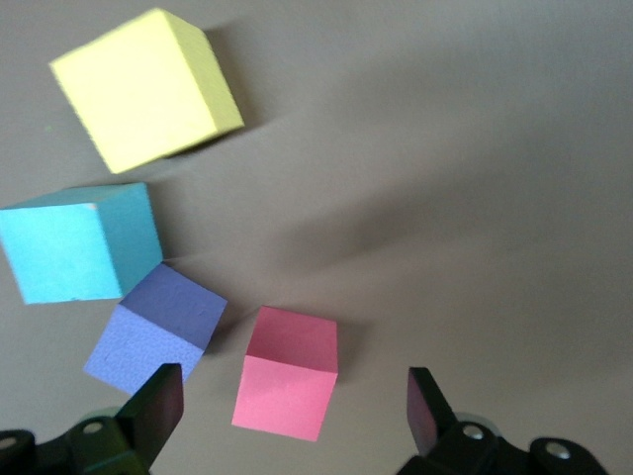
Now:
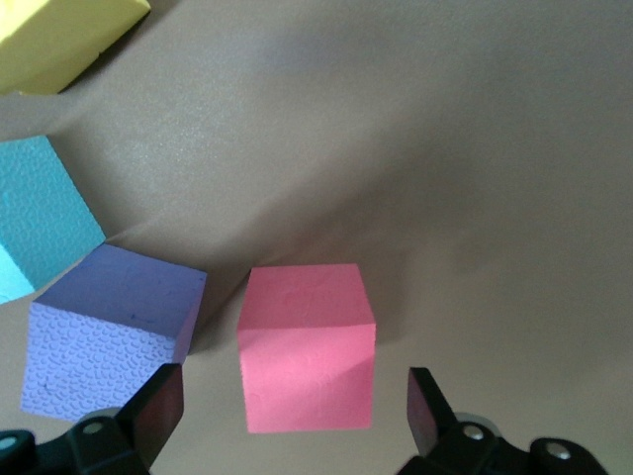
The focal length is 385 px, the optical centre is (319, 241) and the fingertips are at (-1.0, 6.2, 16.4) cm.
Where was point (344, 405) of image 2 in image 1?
[302, 421]
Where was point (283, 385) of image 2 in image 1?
[265, 398]
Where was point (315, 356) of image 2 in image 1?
[292, 385]
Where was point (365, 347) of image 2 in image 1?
[327, 387]
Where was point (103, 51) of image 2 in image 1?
[203, 141]
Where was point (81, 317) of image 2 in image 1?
[147, 321]
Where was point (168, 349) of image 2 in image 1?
[197, 356]
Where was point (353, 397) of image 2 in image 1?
[310, 417]
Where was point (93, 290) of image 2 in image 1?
[153, 301]
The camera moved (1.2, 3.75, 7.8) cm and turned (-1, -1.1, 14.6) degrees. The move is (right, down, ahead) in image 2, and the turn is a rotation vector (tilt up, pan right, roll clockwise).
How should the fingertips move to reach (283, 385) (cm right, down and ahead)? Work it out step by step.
Match in image 1: (265, 398)
Lens distortion: small
With the camera's turn undone = (265, 398) rotated by (1, 1.1, -14.6) degrees = (313, 398)
Parallax in x = 313 - 283 = 30 px
Pixels from centre = 313 - 319 = -6 px
Depth = (focal length * move right - pixels from centre * move ahead) / parallax = (385 * 1.2 - (-6) * 7.8) / 30 = (462 - (-46.8)) / 30 = 508.8 / 30 = 17.0 cm
Right of the camera = (x - centre x) * depth / focal length = (283 - 319) * 17.0 / 385 = -1.6 cm
Down from the camera = (y - centre y) * depth / focal length = (385 - 241) * 17.0 / 385 = 6.4 cm
From the fingertips = (right, down, depth) - fingertips = (-1.6, 6.4, 17.0) - (-1.0, 6.2, 16.4) = (-0.6, 0.2, 0.6) cm
Between the fingers? maybe
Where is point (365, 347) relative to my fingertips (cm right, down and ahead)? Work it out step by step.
Match in image 1: (327, 387)
Lens distortion: small
With the camera's turn undone = (327, 387) rotated by (1, 1.1, -14.6) degrees = (370, 372)
Parallax in y = 372 - 347 = 25 px
Pixels from centre = 372 - 241 = 131 px
Depth = (focal length * move down - pixels from centre * move ahead) / parallax = (385 * 3.75 - 131 * 7.8) / 25 = (1443.75 - 1021.8) / 25 = 421.95 / 25 = 16.9 cm
Right of the camera = (x - centre x) * depth / focal length = (365 - 319) * 16.9 / 385 = 2.0 cm
Down from the camera = (y - centre y) * depth / focal length = (347 - 241) * 16.9 / 385 = 4.7 cm
From the fingertips = (right, down, depth) - fingertips = (2.0, 4.7, 16.9) - (-1.0, 6.2, 16.4) = (3.0, -1.5, 0.5) cm
Between the fingers? maybe
